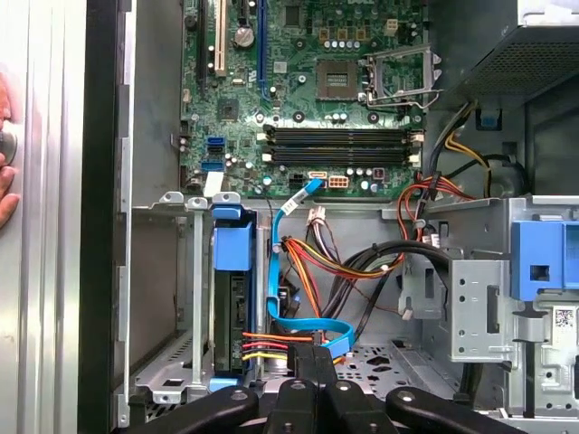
1. Am I right that the point at x=176, y=29 is closer to the camera than the disk at x=233, y=307, or not? Write 1 for yes and 0 for no.
0
2. The point at x=266, y=103 — depth (centimetres)? A rough figure will do.
~36cm.
3. i need the depth for the point at x=455, y=89
Answer in centimetres. A rough figure will do.
~31cm.
4. distance from camera to the point at x=490, y=201 (centimetres)? A rough figure will do.
~23cm.
5. Does the point at x=182, y=344 lie beyond 60cm of the camera? Write 1 for yes and 0 for no.
0
